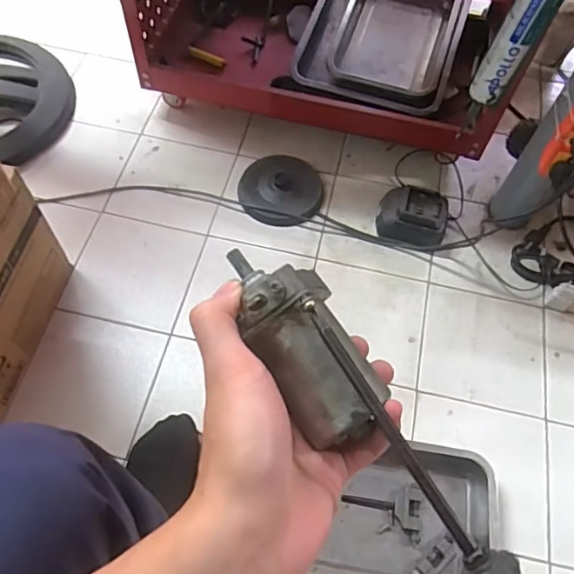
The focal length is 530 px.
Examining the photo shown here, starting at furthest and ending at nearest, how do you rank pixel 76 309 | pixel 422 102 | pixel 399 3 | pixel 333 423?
pixel 399 3
pixel 422 102
pixel 76 309
pixel 333 423

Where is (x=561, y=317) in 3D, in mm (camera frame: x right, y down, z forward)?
(456, 51, 876)

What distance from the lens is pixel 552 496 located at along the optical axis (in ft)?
2.429

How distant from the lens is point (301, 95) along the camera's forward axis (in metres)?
1.005

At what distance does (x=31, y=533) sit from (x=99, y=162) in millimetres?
833

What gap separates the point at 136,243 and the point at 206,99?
0.328 metres

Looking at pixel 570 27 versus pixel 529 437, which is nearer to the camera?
pixel 529 437

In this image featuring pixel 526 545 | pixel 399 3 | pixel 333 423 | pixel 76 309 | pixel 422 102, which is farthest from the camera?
pixel 399 3

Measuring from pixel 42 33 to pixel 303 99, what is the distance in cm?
60.9

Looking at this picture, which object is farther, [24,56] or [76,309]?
[24,56]

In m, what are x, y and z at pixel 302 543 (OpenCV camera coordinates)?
(0.007, 0.111, 0.227)

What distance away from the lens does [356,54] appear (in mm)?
1007

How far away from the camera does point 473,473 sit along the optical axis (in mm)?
749

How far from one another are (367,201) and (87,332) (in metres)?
0.541

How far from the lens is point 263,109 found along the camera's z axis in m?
1.056

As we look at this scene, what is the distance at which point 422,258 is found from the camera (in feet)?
3.030

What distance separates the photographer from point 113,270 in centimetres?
89.6

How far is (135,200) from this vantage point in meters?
0.963

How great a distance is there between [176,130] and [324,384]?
881mm

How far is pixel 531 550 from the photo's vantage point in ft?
2.353

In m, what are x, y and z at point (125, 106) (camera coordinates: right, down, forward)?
(-0.319, -0.357, 1.043)

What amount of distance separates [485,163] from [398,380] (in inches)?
18.74

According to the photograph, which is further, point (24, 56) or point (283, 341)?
point (24, 56)
